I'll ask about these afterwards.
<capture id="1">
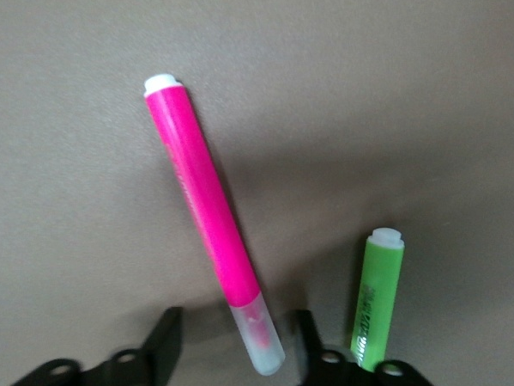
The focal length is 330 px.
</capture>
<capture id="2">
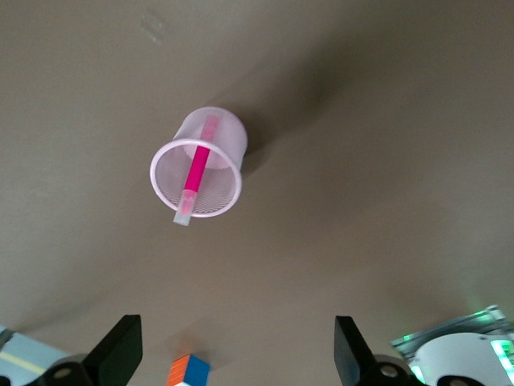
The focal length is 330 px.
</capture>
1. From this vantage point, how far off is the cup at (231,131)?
0.342 m
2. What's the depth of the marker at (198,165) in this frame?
0.341 m
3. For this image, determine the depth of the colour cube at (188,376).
0.648 m
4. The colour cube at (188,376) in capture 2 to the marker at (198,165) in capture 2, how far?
0.508 m
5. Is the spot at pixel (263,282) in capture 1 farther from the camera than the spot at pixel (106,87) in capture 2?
nope
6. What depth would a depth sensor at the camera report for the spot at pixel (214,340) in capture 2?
0.645 m
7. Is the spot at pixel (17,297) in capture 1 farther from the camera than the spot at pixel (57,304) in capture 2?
nope
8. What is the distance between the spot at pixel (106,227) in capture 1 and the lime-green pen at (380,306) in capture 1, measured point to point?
0.124 m
